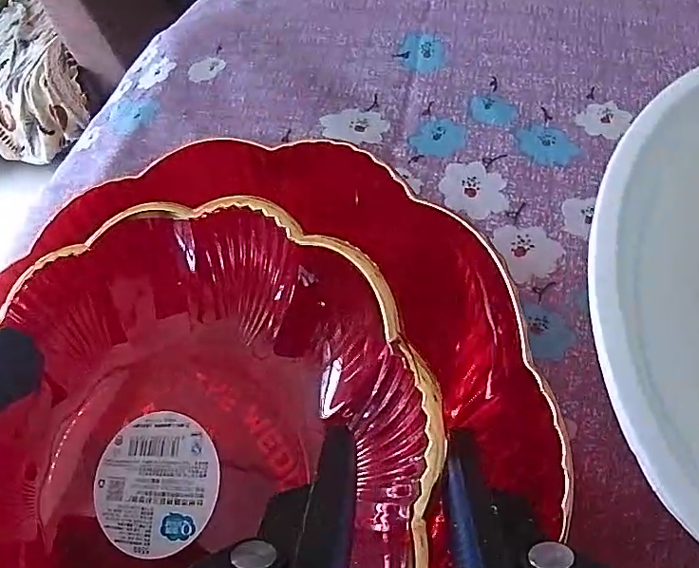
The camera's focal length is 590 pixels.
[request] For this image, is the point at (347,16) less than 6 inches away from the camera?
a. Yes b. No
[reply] b. No
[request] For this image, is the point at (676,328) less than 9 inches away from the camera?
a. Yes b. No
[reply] a. Yes
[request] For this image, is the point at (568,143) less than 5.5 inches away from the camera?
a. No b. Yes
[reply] a. No
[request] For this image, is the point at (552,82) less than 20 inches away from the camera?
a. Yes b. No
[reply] a. Yes
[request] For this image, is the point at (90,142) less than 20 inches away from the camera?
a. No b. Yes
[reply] b. Yes
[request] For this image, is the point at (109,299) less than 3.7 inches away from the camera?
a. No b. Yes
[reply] a. No
